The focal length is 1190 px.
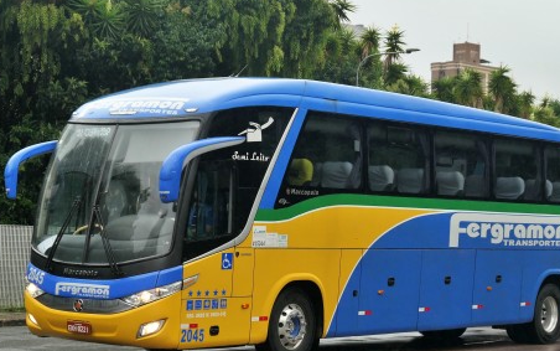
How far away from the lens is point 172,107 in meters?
14.5

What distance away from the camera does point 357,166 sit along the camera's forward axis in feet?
53.4

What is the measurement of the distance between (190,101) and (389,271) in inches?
169

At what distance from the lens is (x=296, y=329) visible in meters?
15.5

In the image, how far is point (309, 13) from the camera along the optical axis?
138 feet

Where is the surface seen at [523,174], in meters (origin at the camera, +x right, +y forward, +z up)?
(4.08, 19.88, 0.02)

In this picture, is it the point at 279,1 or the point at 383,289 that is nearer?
the point at 383,289

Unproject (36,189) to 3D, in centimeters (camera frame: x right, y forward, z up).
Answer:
(-675, 3339, -38)

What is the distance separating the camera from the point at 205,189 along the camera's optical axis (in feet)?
46.7

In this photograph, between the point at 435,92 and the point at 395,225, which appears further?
the point at 435,92

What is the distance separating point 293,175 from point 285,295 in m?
1.55

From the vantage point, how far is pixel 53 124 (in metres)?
34.5

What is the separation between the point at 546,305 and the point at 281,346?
7.15 m

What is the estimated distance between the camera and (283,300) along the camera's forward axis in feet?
50.3

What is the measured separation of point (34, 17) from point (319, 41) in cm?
1268

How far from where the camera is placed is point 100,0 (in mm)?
34132

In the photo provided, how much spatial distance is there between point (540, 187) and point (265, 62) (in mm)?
20407

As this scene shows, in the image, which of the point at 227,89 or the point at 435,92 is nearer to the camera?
the point at 227,89

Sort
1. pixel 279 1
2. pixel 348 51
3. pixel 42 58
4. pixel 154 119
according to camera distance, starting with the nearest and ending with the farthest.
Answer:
pixel 154 119 < pixel 42 58 < pixel 279 1 < pixel 348 51

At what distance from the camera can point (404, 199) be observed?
1720cm

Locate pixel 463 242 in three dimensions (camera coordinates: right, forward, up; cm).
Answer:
(285, 1842, -104)

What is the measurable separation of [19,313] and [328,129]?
39.4 ft

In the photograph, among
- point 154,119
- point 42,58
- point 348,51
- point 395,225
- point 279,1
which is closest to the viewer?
point 154,119
